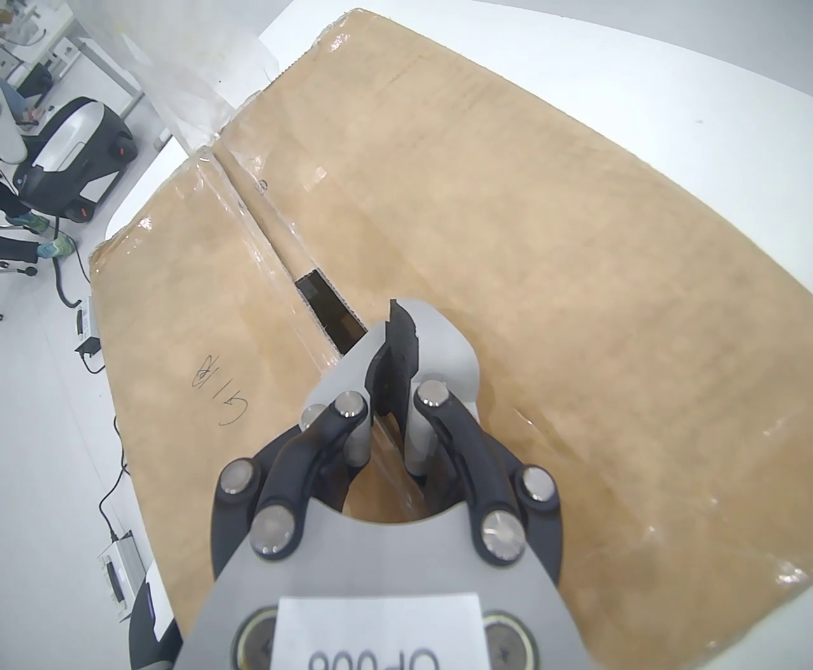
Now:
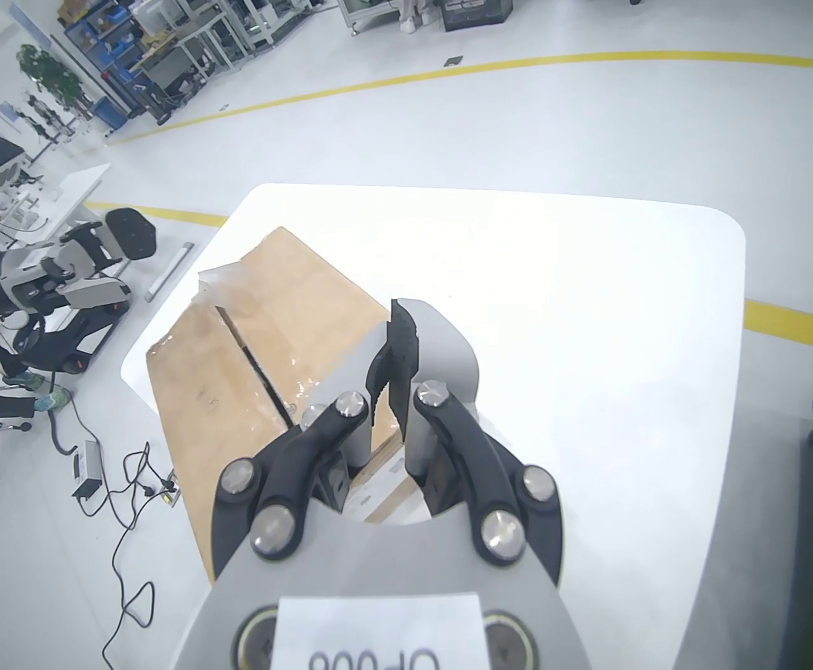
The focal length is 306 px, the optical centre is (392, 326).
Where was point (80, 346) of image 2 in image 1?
[83, 192]
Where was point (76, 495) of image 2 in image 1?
[79, 350]
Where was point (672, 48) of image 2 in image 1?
out of view
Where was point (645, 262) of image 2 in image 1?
out of view
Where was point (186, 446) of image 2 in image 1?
[146, 462]
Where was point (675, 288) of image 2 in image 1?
out of view
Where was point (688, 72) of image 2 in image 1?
out of view
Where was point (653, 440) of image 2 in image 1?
out of view
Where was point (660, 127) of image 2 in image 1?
out of view
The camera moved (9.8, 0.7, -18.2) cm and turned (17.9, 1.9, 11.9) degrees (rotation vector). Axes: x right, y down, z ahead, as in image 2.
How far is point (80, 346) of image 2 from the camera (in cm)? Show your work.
In image 1: (83, 192)
Lens distortion: too large to triangulate
Estimated depth ≈ 182.6 cm
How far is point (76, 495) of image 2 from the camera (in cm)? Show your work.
In image 1: (79, 350)
Lens distortion: too large to triangulate
Estimated depth ≈ 132.7 cm
